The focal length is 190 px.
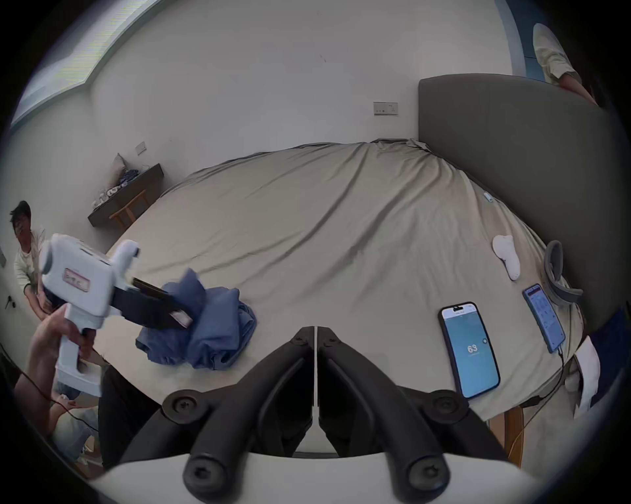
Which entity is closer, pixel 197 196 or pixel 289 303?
pixel 289 303

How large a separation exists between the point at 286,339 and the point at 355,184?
1.820ft

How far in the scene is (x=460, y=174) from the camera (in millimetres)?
643

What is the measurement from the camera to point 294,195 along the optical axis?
624mm

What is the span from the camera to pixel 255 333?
0.285 metres

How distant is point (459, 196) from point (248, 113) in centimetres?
139.8

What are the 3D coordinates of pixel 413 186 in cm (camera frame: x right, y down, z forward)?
(34.3, -23.0, 57.4)

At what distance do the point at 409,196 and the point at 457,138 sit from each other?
0.571 metres

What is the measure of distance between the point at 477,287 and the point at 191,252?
2.354ft

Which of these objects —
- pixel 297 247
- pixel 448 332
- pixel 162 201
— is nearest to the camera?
pixel 448 332

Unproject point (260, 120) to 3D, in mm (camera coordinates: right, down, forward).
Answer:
(-401, -958, 1103)

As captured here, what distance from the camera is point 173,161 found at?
1.268 m

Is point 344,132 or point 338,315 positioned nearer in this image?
point 338,315

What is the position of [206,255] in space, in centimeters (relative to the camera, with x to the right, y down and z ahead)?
(-29.7, 0.7, 45.6)

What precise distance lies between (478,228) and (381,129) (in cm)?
109.2

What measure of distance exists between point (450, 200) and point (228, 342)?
0.694m

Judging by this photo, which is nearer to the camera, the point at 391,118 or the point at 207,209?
the point at 207,209

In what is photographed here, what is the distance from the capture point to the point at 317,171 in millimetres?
775

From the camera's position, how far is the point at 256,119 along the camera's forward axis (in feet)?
3.598

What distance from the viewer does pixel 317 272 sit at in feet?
1.199

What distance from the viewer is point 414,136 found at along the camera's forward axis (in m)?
1.098

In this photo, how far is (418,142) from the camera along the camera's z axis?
3.290ft

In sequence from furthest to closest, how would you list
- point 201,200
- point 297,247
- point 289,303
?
point 201,200 → point 297,247 → point 289,303
